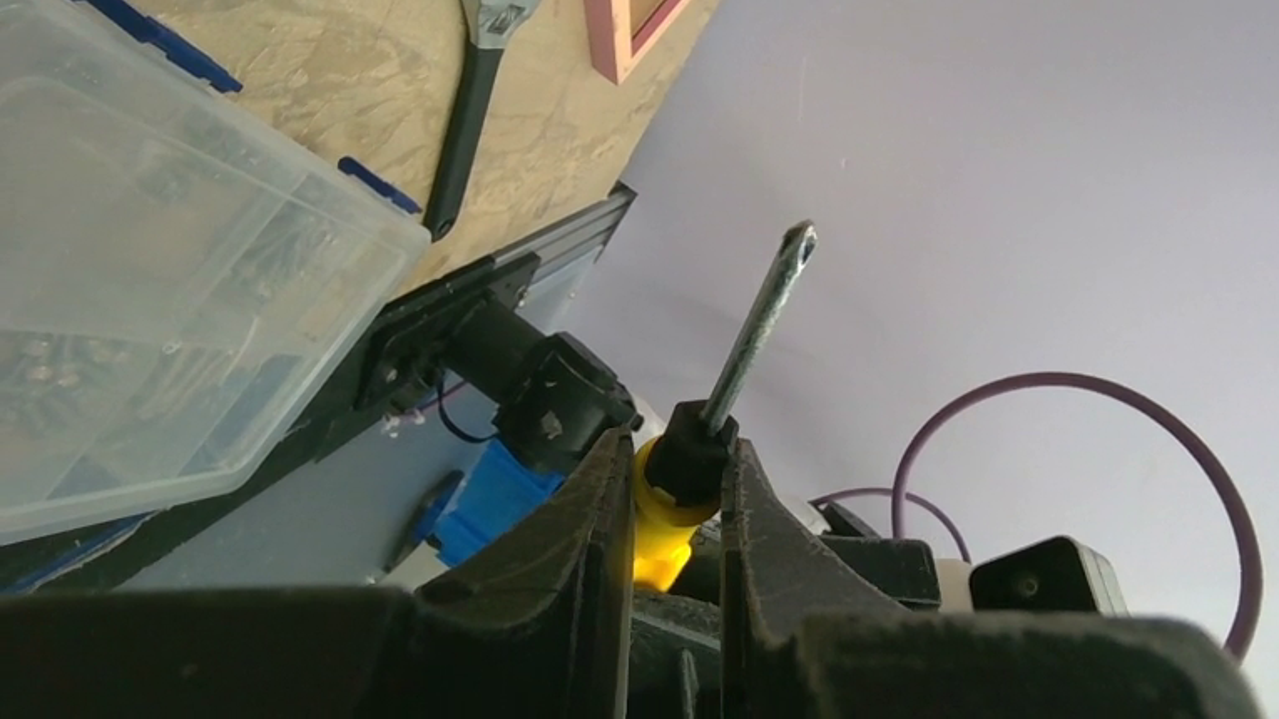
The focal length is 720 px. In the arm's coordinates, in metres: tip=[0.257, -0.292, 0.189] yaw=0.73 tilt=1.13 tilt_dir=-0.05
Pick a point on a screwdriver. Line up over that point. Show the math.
Screwdriver: at (681, 460)
Spot straight below the gripper: (171, 92)
Offset right in the picture ≈ 0.001 m
Offset up in the picture ≈ 0.025 m, ignoring height (the point only appears below the landing spot because of the viewpoint)
Picture right, in the arm's axes = (cos(yaw), sin(yaw)) = (cos(0.73), sin(0.73)) = (0.745, 0.667)
Picture up, in the arm's axes = (-sin(yaw), cos(yaw)) = (-0.667, 0.745)
Move = offset right * picture right + offset up * picture up = 0.001 * (0.745, 0.667) + 0.025 * (-0.667, 0.745) = (-0.016, 0.019) m
New position = tip + move = (0.257, -0.292) + (-0.016, 0.019) = (0.241, -0.273) m
Length of the move = sqrt((-0.016)^2 + 0.019^2) = 0.025 m
Lined up already (within 0.02 m)? 0.025 >= 0.02, so no
